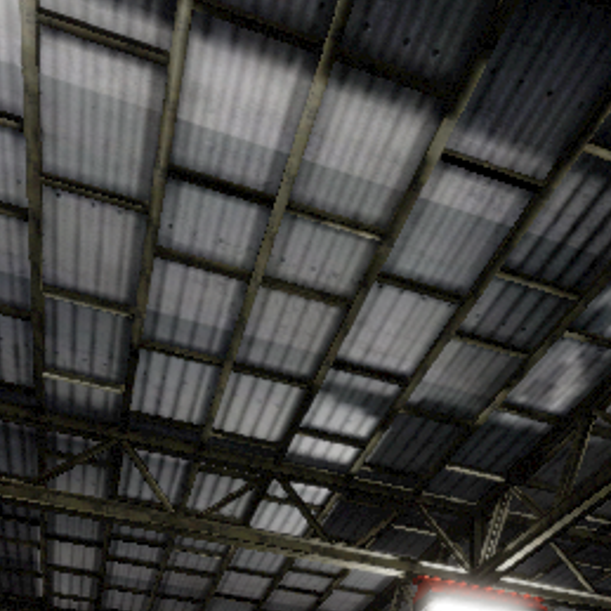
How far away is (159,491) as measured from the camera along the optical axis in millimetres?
8999

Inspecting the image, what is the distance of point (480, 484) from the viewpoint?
31.2 ft

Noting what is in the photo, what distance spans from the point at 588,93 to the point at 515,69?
21.7 inches

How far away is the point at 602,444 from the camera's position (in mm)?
8482

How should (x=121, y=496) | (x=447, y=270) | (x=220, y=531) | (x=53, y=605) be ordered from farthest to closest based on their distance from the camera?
1. (x=53, y=605)
2. (x=121, y=496)
3. (x=220, y=531)
4. (x=447, y=270)

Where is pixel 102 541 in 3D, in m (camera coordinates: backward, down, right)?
(-12.18, 3.81, -3.19)

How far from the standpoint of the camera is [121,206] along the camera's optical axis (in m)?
6.54

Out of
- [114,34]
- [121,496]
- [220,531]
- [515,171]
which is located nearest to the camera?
[114,34]

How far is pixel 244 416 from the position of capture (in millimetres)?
8893

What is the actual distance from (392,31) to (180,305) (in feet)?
11.4

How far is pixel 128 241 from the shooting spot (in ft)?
22.8

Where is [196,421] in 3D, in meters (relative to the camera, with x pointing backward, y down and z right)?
(-9.09, 1.41, -1.25)

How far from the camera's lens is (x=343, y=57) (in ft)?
17.2

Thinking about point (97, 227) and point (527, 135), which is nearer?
point (527, 135)

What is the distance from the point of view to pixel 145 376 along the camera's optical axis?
850 cm

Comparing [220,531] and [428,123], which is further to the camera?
[220,531]

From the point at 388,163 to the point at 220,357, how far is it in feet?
10.2

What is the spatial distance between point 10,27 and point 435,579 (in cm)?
727

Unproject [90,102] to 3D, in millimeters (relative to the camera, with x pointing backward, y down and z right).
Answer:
(-5905, -1437, -1515)

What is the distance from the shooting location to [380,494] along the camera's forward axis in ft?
31.6

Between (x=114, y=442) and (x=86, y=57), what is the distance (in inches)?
197

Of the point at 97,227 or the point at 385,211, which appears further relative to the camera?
the point at 97,227

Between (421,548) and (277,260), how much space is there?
6.33m
